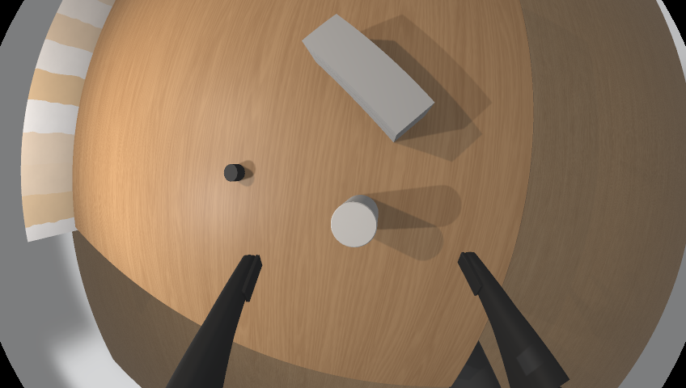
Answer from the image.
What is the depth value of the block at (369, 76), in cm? 16.8 cm
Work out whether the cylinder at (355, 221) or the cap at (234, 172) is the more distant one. the cap
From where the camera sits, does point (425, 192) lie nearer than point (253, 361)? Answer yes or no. yes
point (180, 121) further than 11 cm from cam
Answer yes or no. yes
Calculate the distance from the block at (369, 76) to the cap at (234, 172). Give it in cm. 16.7 cm
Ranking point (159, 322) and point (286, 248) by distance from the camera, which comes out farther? point (159, 322)
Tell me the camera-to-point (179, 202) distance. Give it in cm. 26.8 cm
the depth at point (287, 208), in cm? 24.0 cm
